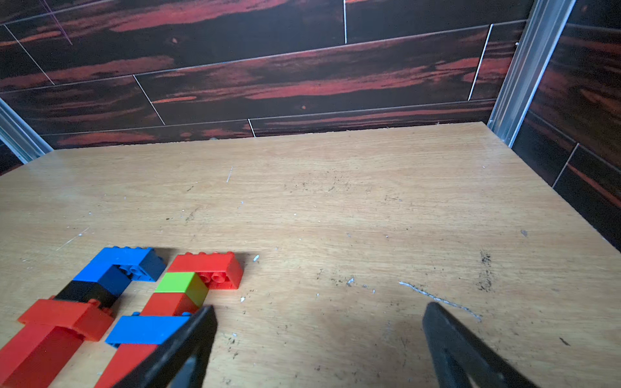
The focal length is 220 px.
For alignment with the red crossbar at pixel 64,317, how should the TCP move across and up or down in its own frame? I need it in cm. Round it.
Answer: 22 centimetres left and 9 centimetres down.
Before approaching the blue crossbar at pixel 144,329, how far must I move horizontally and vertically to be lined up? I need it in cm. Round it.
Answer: Jog 14 centimetres left and 8 centimetres down.
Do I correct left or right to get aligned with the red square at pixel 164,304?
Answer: For the red square at pixel 164,304, it's left.
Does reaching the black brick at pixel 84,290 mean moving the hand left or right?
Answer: My answer: left.
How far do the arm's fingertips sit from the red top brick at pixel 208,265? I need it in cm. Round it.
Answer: I'd put it at 16 centimetres.
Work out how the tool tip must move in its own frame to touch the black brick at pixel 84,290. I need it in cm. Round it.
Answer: In the end effector's own frame, reaching the black brick at pixel 84,290 takes a move of 22 centimetres left, 9 centimetres down and 8 centimetres forward.
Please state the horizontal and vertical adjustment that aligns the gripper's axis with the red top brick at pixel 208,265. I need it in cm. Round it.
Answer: The sideways and vertical offset from the gripper's axis to the red top brick at pixel 208,265 is 10 centimetres left and 7 centimetres down.
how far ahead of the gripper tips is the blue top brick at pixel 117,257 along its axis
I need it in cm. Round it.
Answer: Roughly 12 centimetres ahead of the tips.
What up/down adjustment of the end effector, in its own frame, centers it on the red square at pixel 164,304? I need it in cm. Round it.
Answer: The up/down move of the end effector in its own frame that lines it up with the red square at pixel 164,304 is 8 centimetres down.
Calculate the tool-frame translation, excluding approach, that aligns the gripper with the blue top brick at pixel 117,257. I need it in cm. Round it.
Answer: It's 22 centimetres left and 8 centimetres down in the gripper's frame.
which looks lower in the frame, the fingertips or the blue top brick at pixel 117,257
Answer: In the frame, the fingertips appear lower than the blue top brick at pixel 117,257.
